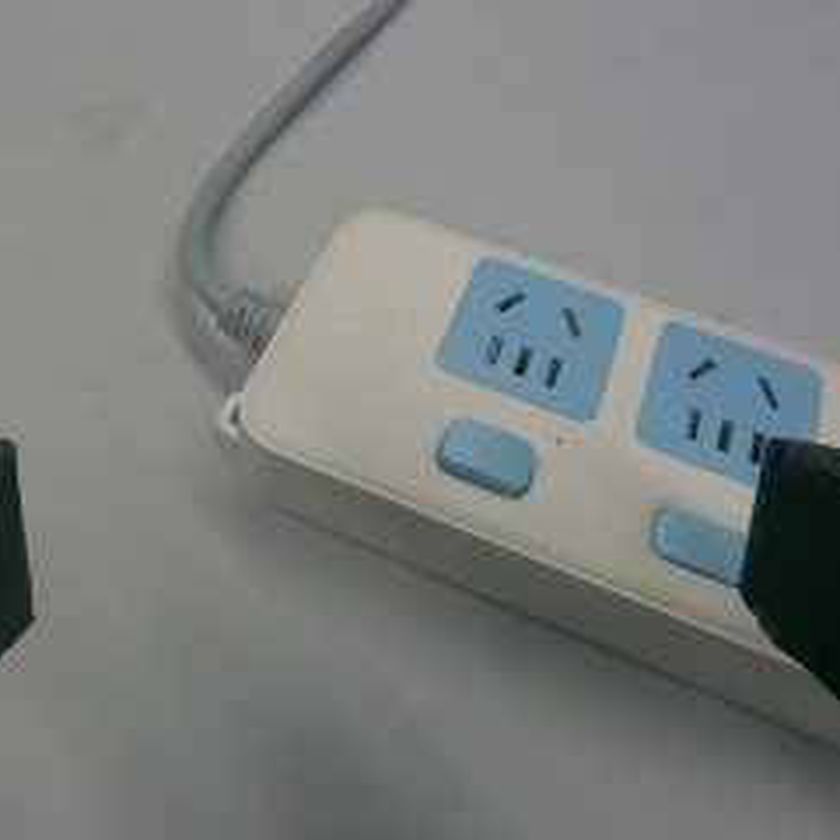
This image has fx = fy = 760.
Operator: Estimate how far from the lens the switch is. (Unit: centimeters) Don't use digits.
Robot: fifteen centimetres
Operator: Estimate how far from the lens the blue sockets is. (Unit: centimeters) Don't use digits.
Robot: sixteen centimetres
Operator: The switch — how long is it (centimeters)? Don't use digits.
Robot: two centimetres
